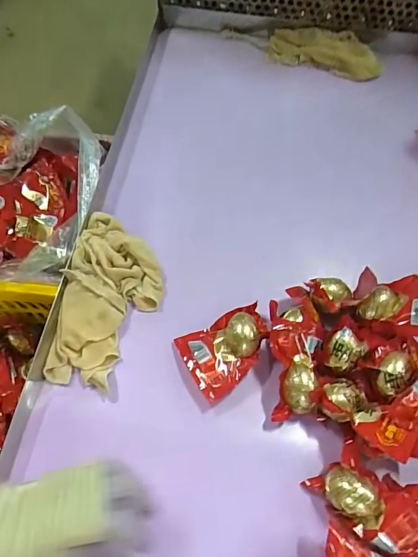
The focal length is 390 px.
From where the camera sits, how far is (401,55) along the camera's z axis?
2.545 feet

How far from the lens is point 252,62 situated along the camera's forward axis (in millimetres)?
763

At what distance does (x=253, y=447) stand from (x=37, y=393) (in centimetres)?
26.7

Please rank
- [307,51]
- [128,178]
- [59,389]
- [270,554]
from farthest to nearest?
[128,178] > [307,51] > [59,389] > [270,554]

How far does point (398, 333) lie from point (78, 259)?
1.368 ft

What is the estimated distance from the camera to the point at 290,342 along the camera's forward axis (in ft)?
1.546

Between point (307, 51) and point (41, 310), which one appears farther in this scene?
point (307, 51)

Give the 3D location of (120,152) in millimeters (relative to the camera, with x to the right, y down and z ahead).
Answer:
(-190, -271, 840)

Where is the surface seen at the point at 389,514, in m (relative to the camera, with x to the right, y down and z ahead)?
(0.181, 0.236, 0.391)

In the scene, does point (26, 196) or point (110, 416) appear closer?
point (110, 416)

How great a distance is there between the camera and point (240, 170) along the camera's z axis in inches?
37.80

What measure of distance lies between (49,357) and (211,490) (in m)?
0.249

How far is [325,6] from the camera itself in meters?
0.763

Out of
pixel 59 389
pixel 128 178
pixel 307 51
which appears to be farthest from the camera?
pixel 128 178

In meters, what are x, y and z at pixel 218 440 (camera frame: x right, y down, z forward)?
(0.012, 0.191, 0.461)

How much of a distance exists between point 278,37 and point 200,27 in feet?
0.521

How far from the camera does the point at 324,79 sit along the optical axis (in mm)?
767

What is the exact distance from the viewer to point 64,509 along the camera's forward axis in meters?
0.328

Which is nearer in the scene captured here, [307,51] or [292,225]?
[307,51]

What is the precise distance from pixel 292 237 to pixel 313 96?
0.379 meters

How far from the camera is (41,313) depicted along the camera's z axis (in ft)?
2.093

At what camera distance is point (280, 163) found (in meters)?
0.939

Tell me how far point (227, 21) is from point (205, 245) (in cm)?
53.0
